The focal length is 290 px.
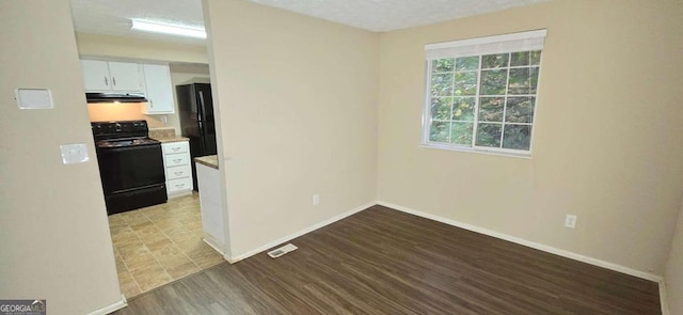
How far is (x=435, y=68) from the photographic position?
3.39 metres

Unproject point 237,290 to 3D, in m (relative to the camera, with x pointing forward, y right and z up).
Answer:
(2.27, -0.81, -1.04)

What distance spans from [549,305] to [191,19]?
13.1ft

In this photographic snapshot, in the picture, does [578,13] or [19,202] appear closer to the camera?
[19,202]

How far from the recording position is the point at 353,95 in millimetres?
3572

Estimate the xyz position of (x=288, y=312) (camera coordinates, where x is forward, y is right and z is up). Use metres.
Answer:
(2.05, -0.37, -1.09)

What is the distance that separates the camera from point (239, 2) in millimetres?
2391

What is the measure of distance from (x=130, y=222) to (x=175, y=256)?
1.29 meters

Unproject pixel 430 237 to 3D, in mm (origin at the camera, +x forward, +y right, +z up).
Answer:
(3133, 957, -860)

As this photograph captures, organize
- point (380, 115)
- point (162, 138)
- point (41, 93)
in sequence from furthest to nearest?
point (162, 138)
point (380, 115)
point (41, 93)

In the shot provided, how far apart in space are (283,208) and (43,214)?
176 cm

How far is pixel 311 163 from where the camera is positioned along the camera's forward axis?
3252 mm

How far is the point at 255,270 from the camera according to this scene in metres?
2.54

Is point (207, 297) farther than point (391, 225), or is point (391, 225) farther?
point (391, 225)

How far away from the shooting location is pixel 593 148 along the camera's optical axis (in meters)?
2.48

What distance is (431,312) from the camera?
2.04m

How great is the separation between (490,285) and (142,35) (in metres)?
4.77

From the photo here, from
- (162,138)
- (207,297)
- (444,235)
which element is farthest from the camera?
(162,138)

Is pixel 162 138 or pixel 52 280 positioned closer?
pixel 52 280

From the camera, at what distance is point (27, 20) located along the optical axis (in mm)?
1592

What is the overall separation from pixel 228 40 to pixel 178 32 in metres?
1.52

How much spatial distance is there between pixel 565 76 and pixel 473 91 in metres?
0.80

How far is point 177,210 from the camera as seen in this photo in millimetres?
3947
